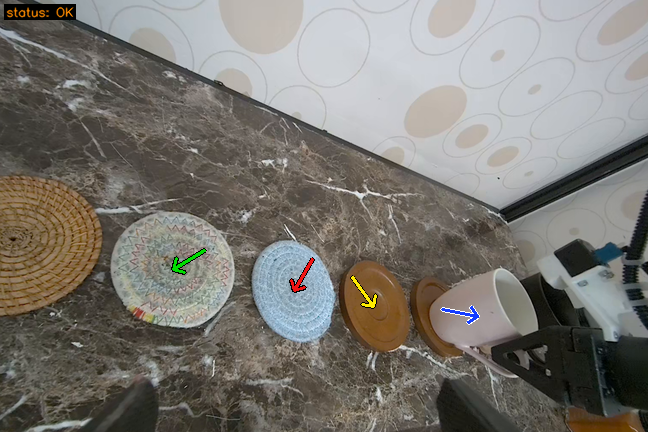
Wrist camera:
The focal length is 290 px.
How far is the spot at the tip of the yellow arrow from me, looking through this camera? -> 36.8 centimetres, roughly.
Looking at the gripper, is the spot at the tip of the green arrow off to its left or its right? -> Looks like left.
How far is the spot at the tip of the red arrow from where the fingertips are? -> It's 22.5 centimetres.
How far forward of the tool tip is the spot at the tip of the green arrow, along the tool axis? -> Around 16.2 centimetres to go.
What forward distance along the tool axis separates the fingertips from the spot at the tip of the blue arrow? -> It's 20.5 centimetres.
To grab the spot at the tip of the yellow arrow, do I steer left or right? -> Right.
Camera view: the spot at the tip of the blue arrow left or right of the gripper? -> Pretty sure it's right.
